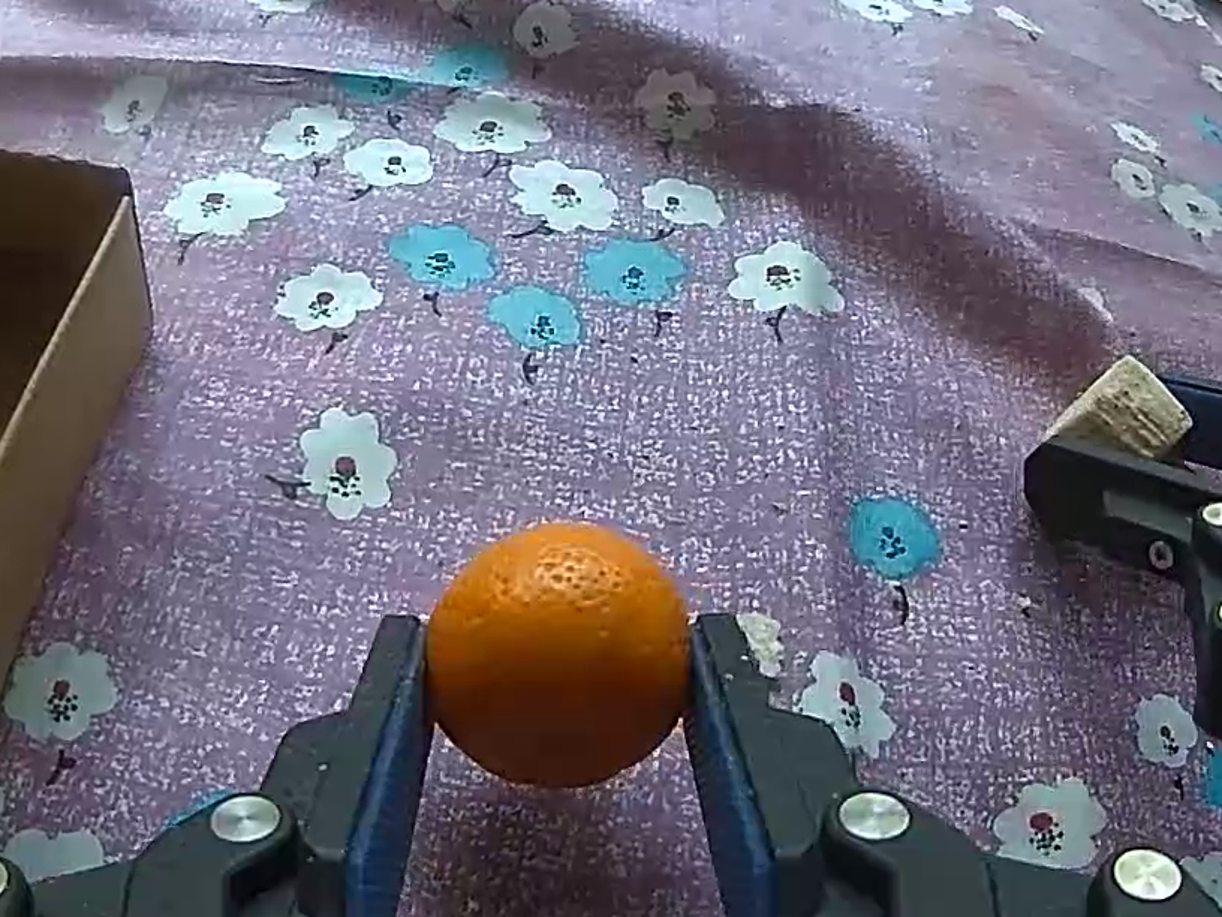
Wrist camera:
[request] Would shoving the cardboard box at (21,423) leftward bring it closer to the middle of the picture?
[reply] No
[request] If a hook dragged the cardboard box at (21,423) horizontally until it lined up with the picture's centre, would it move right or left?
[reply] Right
